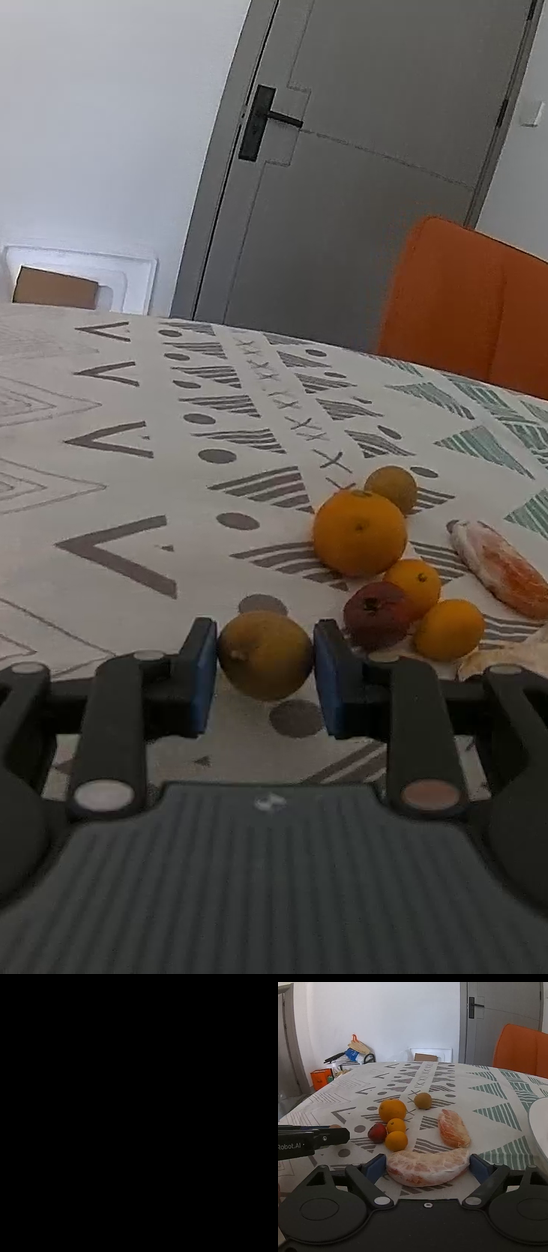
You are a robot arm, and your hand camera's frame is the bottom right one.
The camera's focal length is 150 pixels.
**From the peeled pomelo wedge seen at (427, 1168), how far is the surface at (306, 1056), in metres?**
2.800 m.

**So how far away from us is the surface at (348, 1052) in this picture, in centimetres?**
163.3 cm.

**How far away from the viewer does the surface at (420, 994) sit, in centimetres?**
122.1 cm.

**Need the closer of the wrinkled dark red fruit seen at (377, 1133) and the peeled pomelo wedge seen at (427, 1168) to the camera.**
The peeled pomelo wedge.

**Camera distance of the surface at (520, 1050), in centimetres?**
51.0 cm.

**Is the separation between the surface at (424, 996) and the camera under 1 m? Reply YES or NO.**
NO.

